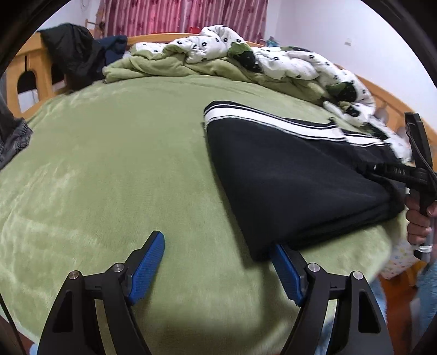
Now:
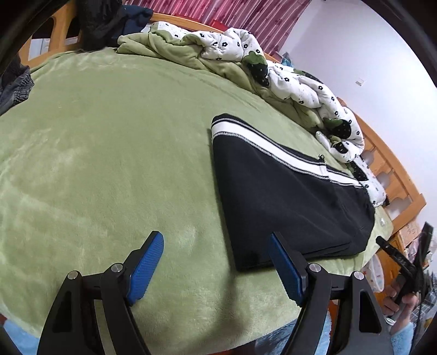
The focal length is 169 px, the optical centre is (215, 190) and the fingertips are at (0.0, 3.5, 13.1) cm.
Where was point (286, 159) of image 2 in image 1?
[294, 129]
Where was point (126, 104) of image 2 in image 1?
[117, 124]
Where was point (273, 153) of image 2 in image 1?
[277, 125]
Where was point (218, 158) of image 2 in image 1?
[213, 144]
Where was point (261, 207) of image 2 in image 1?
[272, 183]
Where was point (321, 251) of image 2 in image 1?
[358, 215]
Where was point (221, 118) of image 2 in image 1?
[211, 106]
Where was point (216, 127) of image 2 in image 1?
[208, 116]
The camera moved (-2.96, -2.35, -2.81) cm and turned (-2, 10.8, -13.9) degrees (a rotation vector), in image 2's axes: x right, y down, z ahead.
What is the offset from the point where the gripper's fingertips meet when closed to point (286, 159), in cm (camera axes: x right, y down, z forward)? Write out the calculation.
In image 1: (294, 129)
Lens distortion: too large to triangulate
Depth by eye ≈ 29.7 cm
Right of the camera ≈ 13.5 cm
Down from the camera ≈ -5.8 cm
From the fingertips = (right, down, depth) - fingertips = (13.5, -5.8, 29.7) - (0.0, 3.5, 13.1) = (13.5, -9.3, 16.6) cm
Would closing now pinch that exact spot? no
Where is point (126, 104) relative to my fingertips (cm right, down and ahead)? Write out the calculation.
In image 1: (117, 124)
Lens distortion: significant, but it mostly cancels in the depth
With the camera's turn undone = (117, 124) rotated by (2, -10.8, 13.9) degrees = (90, 78)
Disparity in x = 90 - 126 = -36 px
Pixels from centre = 90 - 215 = -125 px
Depth = (focal length × move right - pixels from centre × move ahead) / disparity = (169 × (-2.96) - (-125) × (-2.81)) / (-36) = (-500.24 - 351.25) / (-36) = -851.49 / (-36) = 23.7 cm
Right of the camera ≈ -15.6 cm
Down from the camera ≈ -15.0 cm
From the fingertips = (right, down, depth) - fingertips = (-15.6, -15.0, 23.7) - (0.0, 3.5, 13.1) = (-15.6, -18.5, 10.6) cm
Would closing now pinch that exact spot? no
